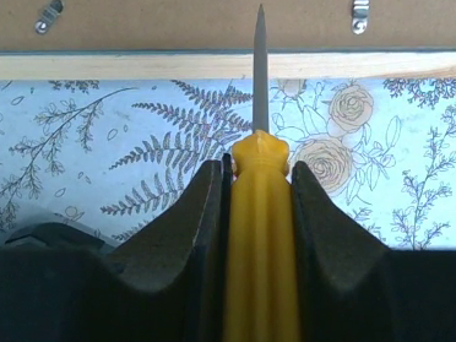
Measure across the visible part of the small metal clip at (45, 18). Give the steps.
True span: about 2.3 cm
Edge pixels: (35, 32), (60, 0)
Span in the image = sqrt((60 - 35)^2 + (32 - 0)^2) = 41 px
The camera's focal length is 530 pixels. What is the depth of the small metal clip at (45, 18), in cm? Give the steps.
Depth = focal length * true span / span in the image = 530 * 2.3 / 41 = 29.7 cm
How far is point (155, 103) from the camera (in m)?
0.315
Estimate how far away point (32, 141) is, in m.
0.320
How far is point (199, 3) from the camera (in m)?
0.291
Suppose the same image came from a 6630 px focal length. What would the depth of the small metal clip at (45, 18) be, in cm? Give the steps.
Depth = focal length * true span / span in the image = 6630 * 2.3 / 41 = 371.9 cm
